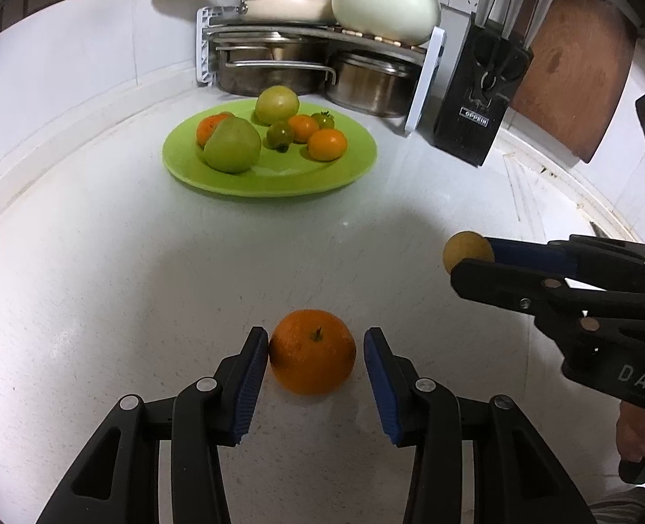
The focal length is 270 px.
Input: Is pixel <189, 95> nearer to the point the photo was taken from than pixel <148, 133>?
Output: no
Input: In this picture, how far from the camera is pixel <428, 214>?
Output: 0.234 metres
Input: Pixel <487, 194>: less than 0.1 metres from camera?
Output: no
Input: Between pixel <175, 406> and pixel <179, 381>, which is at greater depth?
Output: pixel <179, 381>
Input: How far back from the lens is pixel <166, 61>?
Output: 0.318 metres
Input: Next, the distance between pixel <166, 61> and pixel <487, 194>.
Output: 0.551 metres
